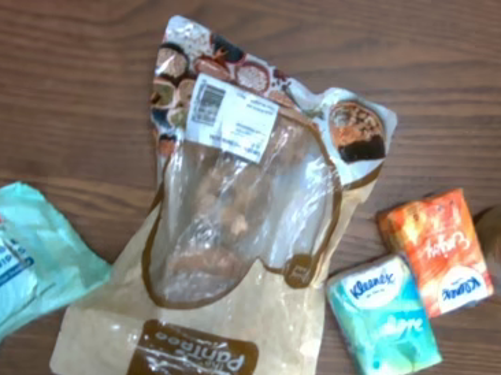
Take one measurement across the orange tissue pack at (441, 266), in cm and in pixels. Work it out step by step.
Physical size ≈ 7.4 cm
Edges: (416, 200), (457, 306)
Size in pixels = √((457 - 416)² + (306 - 200)²) = 114 px
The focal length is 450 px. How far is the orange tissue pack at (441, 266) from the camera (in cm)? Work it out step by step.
Distance from the camera = focal length · physical size / size in pixels = 450 · 7.4 / 114 = 29.2 cm
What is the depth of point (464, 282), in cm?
28.8
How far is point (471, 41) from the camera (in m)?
0.315
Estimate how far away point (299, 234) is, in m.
0.284
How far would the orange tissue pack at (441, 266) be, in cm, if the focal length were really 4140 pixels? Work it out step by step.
Distance from the camera = focal length · physical size / size in pixels = 4140 · 7.4 / 114 = 268.7 cm
